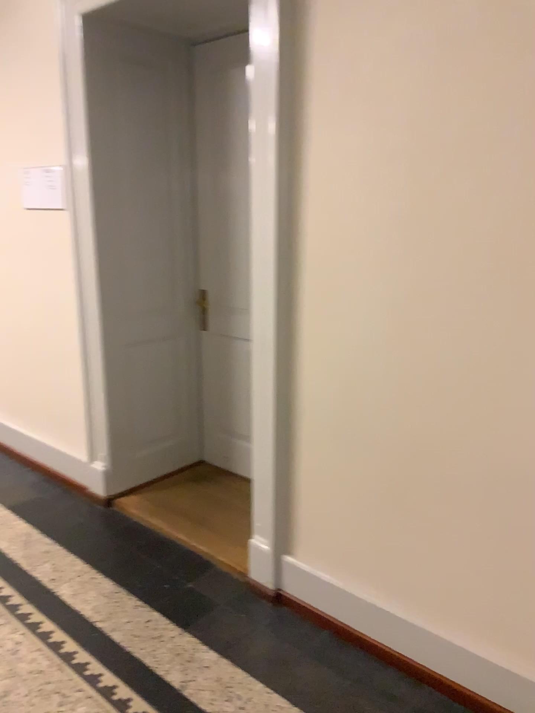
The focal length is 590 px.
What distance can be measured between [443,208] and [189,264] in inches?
73.8

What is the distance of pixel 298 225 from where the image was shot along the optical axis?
78.7 inches

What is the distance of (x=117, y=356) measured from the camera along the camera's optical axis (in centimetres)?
304

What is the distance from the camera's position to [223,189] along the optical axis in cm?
296

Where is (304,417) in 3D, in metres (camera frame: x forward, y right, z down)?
(2.13, 0.13, 0.25)

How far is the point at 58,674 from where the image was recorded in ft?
6.47

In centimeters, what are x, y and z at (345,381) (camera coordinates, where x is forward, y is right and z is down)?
(200, 27, 11)

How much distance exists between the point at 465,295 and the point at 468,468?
51cm

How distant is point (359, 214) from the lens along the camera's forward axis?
1.87m

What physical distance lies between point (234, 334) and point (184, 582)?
1204 mm

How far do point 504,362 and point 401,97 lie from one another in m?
0.82

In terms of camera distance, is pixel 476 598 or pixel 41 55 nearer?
pixel 476 598

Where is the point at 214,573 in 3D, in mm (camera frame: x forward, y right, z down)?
(2500, -219, 950)

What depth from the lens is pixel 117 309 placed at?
300 centimetres

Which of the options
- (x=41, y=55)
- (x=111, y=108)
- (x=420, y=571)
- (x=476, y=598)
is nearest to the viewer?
(x=476, y=598)

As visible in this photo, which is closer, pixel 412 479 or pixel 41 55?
pixel 412 479

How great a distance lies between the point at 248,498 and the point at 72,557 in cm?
87

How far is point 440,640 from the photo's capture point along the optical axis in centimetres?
188

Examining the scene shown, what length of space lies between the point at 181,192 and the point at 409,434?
1.96 metres

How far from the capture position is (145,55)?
9.64 feet

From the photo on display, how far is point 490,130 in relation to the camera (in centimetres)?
157

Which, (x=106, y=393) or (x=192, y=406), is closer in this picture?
(x=106, y=393)

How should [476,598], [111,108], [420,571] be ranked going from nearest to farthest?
1. [476,598]
2. [420,571]
3. [111,108]
